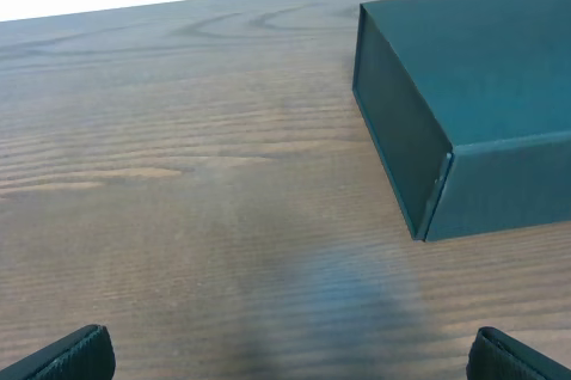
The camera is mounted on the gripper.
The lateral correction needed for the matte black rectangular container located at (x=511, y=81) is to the right.
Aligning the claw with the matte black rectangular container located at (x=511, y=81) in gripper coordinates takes 13.1 centimeters to the right and 4.1 centimeters up.
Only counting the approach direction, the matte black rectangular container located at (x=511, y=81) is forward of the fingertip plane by 16.3 centimeters.
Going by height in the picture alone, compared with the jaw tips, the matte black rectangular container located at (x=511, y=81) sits higher.
